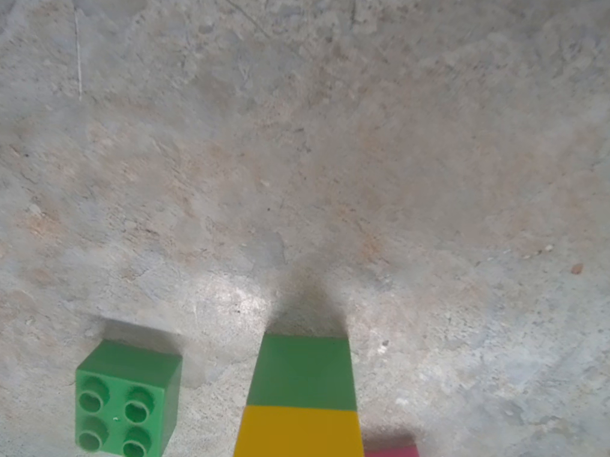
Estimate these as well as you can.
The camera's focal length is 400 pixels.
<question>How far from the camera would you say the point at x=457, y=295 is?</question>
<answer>about 138 mm</answer>
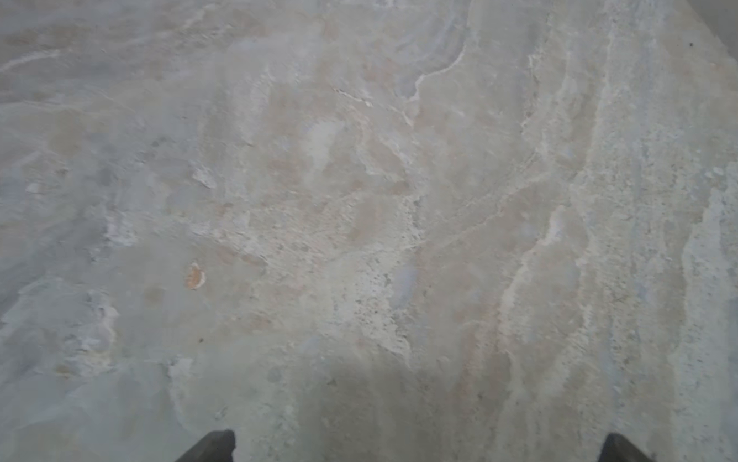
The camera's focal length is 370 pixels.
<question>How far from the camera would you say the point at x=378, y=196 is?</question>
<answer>about 191 mm</answer>
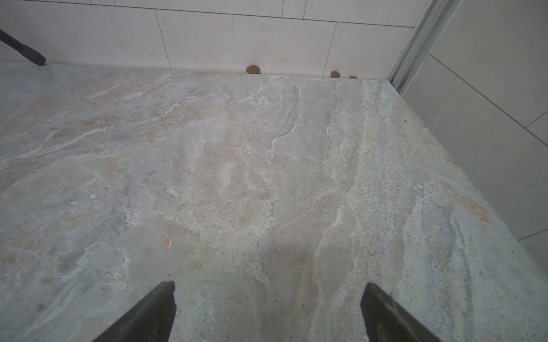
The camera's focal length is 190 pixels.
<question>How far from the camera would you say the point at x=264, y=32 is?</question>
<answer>about 350 mm</answer>
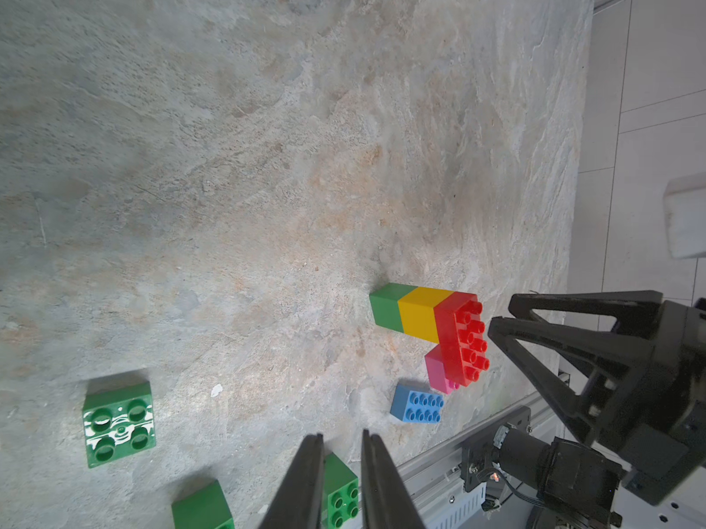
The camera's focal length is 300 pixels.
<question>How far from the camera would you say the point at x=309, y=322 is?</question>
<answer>about 250 mm</answer>
